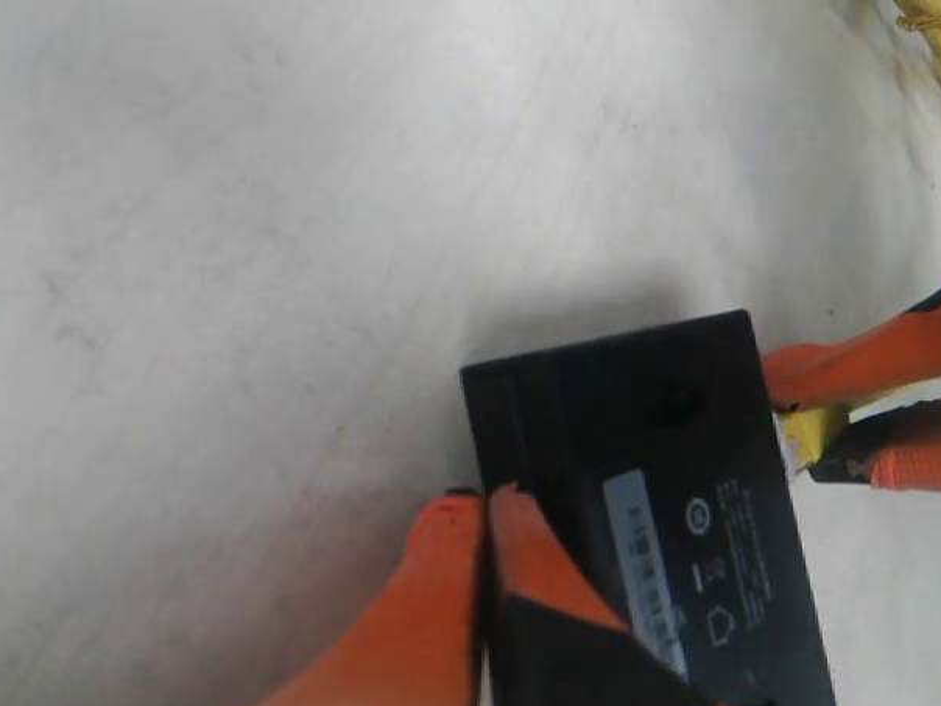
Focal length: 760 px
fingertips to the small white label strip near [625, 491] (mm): 23
